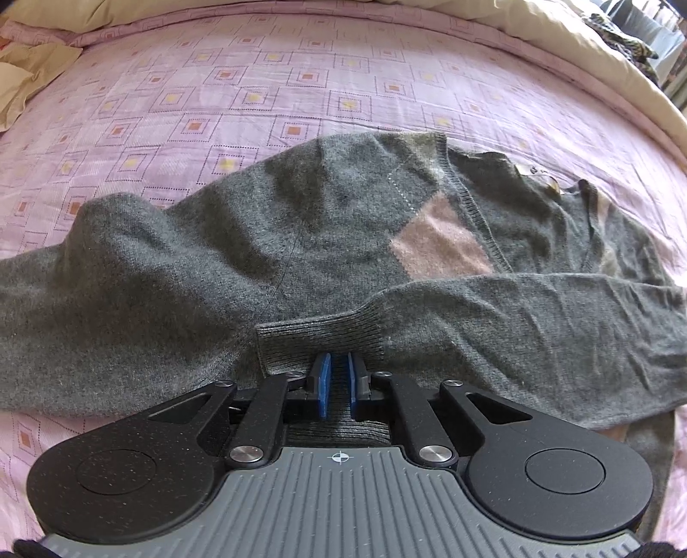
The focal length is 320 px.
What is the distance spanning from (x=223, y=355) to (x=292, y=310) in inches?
1.62

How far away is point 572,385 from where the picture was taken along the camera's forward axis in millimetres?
158

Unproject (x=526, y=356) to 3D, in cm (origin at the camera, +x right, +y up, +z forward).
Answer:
(10.8, -4.0, 15.9)

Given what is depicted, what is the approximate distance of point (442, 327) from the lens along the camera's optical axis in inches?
6.20

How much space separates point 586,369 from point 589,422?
0.036m

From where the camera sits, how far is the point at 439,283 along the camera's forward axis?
0.542ft

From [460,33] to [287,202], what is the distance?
0.410m

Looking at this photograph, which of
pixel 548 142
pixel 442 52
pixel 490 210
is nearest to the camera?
pixel 490 210

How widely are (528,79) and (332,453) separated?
1.616 ft

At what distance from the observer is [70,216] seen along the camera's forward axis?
0.171 m

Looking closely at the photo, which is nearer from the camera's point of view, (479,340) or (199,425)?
(199,425)

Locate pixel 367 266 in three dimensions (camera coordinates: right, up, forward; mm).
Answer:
(15, 11, 173)

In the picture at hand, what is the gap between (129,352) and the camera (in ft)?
0.455

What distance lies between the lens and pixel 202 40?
27.4 centimetres

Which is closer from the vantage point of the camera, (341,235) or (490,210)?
(341,235)

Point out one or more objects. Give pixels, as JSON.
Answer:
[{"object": "cream pillow", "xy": [25, 86]}]

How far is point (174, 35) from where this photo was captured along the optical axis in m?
0.282

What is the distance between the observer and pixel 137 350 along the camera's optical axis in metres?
0.140
